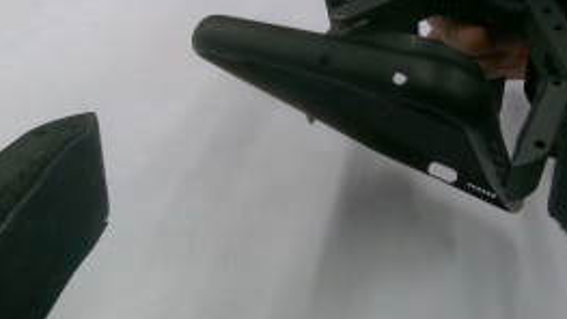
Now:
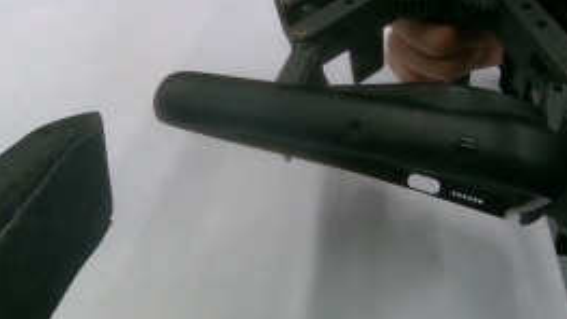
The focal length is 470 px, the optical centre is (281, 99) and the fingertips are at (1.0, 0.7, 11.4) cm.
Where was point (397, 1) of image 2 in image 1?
out of view
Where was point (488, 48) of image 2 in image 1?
[521, 55]
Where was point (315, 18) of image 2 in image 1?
[354, 4]
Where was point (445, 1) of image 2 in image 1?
[477, 2]
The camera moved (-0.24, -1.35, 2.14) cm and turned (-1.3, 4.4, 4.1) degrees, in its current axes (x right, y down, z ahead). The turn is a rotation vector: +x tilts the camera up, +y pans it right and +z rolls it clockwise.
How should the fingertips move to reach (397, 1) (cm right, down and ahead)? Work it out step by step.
Match in image 1: out of view, so can't triangulate
Depth by eye ~ 19.7 cm
Right of the camera = (x - centre x) * depth / focal length = (397 - 281) * 19.7 / 470 = 4.9 cm
Down from the camera = (y - centre y) * depth / focal length = (1 - 99) * 19.7 / 470 = -4.1 cm
From the fingertips = (right, down, depth) - fingertips = (4.9, -4.1, 19.7) - (1.0, 0.7, 11.4) = (3.9, -4.8, 8.3) cm
Would the fingertips close on that exact spot? no
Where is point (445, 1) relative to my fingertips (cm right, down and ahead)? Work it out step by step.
Match in image 1: (477, 2)
Lens distortion: small
Corrected for the turn = (477, 2) rotated by (1.3, -4.4, -4.1) degrees = (429, -19)
Parallax in y = -19 - 1 = -20 px
Pixels from centre = -19 - 99 = -118 px
Depth = (focal length * move down - pixels from centre * move ahead) / parallax = (470 * (-1.35) - (-118) * 2.14) / (-20) = (-634.5 - (-252.52)) / (-20) = -381.98 / (-20) = 19.1 cm
Right of the camera = (x - centre x) * depth / focal length = (445 - 281) * 19.1 / 470 = 6.7 cm
Down from the camera = (y - centre y) * depth / focal length = (1 - 99) * 19.1 / 470 = -4.0 cm
From the fingertips = (right, down, depth) - fingertips = (6.7, -4.0, 19.1) - (1.0, 0.7, 11.4) = (5.7, -4.7, 7.7) cm
Would the fingertips close on that exact spot? no
